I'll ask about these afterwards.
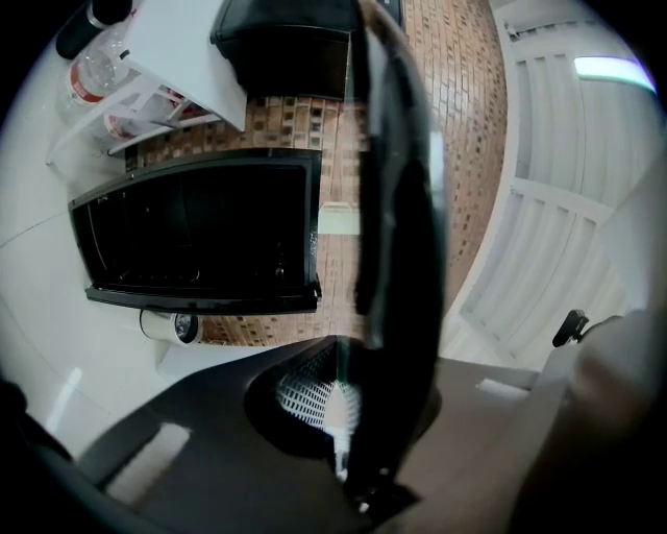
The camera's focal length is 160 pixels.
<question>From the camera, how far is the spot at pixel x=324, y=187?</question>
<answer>683 millimetres.</answer>
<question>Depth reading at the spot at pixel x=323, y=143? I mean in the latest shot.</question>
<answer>588 millimetres.</answer>
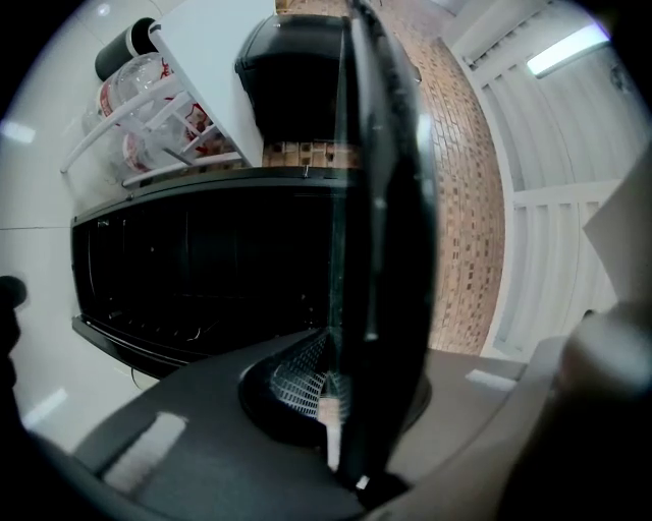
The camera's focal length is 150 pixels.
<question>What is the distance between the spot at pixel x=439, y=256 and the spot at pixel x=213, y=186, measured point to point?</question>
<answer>961 millimetres.</answer>
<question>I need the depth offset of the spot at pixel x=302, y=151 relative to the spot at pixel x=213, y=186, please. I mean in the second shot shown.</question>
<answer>367 millimetres.</answer>
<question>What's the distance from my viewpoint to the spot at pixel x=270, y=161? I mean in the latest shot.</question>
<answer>570 millimetres.</answer>
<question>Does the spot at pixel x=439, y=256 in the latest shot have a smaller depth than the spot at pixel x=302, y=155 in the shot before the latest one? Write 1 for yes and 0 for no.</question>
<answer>0</answer>
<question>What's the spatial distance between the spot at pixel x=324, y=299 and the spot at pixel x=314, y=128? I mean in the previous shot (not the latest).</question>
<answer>929 millimetres.</answer>
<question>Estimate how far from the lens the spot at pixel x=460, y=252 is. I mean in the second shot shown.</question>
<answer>750 millimetres.</answer>
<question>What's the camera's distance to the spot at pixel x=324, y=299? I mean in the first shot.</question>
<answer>1000 millimetres.</answer>
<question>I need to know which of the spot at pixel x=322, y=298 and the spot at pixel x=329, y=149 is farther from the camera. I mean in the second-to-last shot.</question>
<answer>The spot at pixel x=322, y=298.</answer>
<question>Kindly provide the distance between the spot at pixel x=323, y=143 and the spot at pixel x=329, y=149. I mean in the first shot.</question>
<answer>39 millimetres.</answer>
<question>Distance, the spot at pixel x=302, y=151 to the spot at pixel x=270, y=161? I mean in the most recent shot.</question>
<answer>142 millimetres.</answer>
